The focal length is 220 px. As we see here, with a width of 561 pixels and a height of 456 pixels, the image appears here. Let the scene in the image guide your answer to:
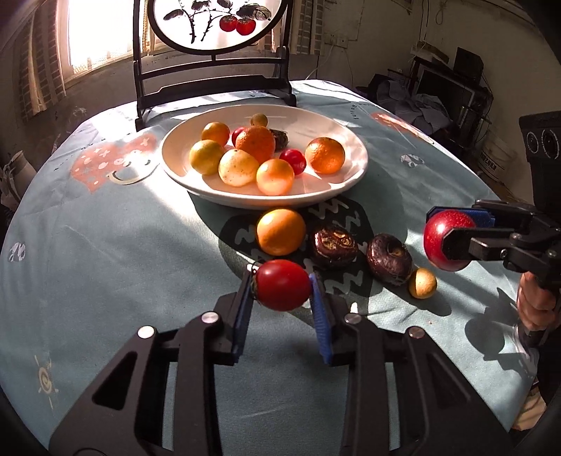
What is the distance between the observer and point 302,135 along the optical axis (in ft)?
1.030

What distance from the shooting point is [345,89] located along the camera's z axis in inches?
23.31

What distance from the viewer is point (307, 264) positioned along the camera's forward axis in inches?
6.70

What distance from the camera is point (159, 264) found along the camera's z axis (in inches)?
5.98

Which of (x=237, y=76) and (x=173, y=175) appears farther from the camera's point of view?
(x=237, y=76)

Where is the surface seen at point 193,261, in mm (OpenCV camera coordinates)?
(-69, 31, 158)

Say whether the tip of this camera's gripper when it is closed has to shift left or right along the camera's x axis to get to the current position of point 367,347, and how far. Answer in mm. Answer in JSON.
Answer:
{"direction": "right", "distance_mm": 30}

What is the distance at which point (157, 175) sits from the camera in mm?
229

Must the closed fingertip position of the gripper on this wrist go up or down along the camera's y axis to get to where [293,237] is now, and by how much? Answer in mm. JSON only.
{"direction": "up", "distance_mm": 23}

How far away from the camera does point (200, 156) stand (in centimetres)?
19.7

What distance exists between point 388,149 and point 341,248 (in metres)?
0.251

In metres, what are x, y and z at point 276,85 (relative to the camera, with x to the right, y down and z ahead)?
(-0.010, -0.342, 0.460)

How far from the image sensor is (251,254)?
0.171 m

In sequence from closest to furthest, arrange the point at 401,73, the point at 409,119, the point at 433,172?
the point at 433,172 < the point at 409,119 < the point at 401,73

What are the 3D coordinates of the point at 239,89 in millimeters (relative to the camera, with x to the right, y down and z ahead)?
(-96, -312, 430)

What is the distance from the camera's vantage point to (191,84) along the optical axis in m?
0.377

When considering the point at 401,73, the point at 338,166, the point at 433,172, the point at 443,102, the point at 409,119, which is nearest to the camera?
the point at 338,166

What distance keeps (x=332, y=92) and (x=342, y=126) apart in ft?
1.174

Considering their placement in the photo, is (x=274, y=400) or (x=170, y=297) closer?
(x=274, y=400)

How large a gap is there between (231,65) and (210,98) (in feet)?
1.974

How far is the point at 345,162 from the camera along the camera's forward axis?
258 mm

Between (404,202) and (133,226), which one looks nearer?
(133,226)

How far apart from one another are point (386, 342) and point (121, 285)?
180mm

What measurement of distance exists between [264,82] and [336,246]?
1.532 ft

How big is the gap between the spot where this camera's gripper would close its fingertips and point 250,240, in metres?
0.059

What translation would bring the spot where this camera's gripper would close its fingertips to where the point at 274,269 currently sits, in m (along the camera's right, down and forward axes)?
(-0.003, -0.011, -0.022)
